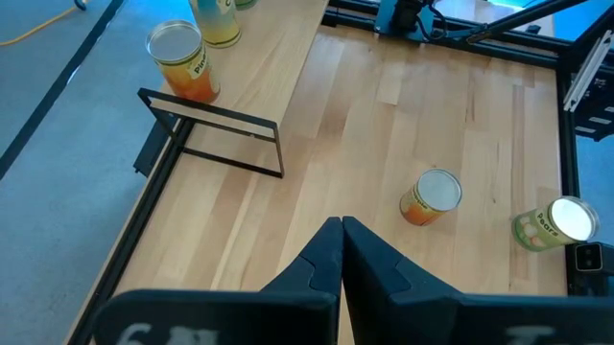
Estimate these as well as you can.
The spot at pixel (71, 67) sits 1716mm from the camera.
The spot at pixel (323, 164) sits 589mm from the camera.
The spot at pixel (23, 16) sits 1850mm from the camera.
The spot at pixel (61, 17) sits 1858mm from the camera.
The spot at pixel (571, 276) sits 512mm from the camera.
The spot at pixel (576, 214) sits 458mm from the camera.
